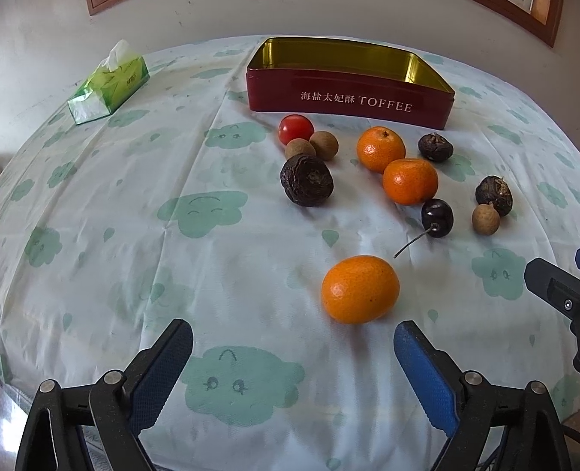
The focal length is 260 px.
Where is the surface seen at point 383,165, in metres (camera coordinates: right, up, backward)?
(0.074, 0.056, -0.195)

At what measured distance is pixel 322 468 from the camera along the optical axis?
0.306 ft

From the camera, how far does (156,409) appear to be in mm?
68

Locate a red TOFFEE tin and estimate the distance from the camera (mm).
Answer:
[352, 100], 249 mm

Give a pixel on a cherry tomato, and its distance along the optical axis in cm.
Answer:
(296,128), 21.0 cm

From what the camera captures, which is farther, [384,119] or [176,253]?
[384,119]

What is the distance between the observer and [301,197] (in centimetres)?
17.6

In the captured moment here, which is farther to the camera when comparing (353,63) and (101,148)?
(353,63)

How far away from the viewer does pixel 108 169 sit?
22.8cm

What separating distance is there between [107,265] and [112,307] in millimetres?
36

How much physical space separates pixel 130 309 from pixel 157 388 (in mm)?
92

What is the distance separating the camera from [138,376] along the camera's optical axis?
6.5 centimetres

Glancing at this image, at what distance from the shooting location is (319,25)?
1.841 ft

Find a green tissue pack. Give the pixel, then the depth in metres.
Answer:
(109, 83), 0.288 metres

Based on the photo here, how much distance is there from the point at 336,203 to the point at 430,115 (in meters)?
0.177

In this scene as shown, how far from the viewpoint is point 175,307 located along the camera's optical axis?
0.146 metres

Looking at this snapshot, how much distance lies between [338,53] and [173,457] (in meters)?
0.495

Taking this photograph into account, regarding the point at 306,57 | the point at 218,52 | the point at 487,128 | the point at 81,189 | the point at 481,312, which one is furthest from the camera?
the point at 218,52

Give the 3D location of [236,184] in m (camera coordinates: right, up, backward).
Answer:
(-0.042, 0.040, -0.203)

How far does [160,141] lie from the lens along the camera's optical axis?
24.6 centimetres

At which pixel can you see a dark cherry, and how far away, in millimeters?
(437,216), 159 millimeters
